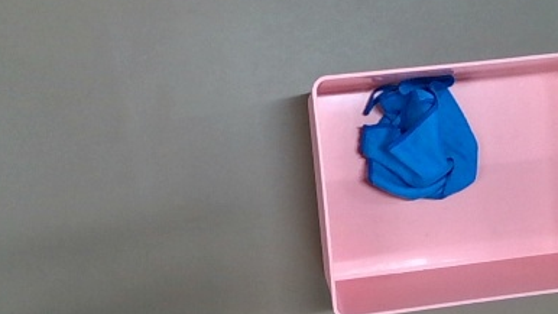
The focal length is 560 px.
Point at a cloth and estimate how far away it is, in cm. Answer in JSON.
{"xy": [421, 149], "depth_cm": 59.5}
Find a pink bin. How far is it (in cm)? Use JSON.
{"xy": [545, 222], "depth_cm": 66.6}
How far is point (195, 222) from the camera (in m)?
0.643
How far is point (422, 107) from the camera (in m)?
0.585
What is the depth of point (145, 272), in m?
0.646
